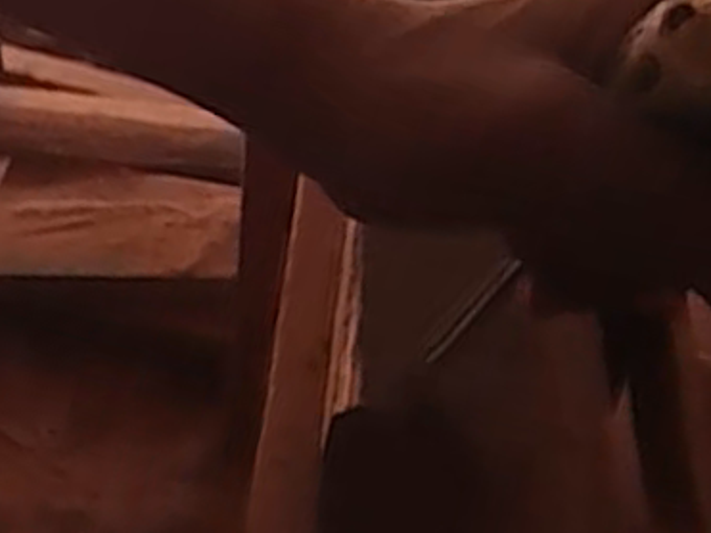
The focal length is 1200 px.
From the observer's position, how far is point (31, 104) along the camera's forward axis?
1534 millimetres

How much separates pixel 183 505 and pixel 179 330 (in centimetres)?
18.7

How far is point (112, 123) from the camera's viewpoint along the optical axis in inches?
58.72

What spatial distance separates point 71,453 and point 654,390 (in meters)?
0.801

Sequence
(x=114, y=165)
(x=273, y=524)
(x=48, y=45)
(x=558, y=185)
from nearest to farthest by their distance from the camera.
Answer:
(x=558, y=185)
(x=273, y=524)
(x=114, y=165)
(x=48, y=45)

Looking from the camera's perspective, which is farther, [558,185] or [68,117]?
[68,117]

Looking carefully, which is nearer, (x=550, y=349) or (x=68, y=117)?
(x=550, y=349)

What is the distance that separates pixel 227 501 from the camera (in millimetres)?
1288

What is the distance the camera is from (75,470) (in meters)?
1.318

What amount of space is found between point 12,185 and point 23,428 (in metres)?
0.317

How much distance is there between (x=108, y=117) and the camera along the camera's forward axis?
1499 millimetres

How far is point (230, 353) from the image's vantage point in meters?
1.312

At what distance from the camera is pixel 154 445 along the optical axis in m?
1.317

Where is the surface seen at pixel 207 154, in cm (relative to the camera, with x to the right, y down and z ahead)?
(-18.1, -13.7, 145.5)

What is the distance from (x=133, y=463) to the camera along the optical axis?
4.319ft

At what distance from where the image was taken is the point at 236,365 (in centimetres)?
131.1

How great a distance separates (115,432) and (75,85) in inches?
19.70

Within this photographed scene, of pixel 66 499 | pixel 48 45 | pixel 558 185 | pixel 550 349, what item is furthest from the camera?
pixel 48 45

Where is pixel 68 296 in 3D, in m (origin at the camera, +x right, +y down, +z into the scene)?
(-0.323, 0.033, 1.338)

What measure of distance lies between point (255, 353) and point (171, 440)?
0.438 feet

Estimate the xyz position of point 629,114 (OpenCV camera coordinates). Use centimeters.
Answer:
(5.5, -3.1, 24.4)

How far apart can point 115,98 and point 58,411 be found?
422mm
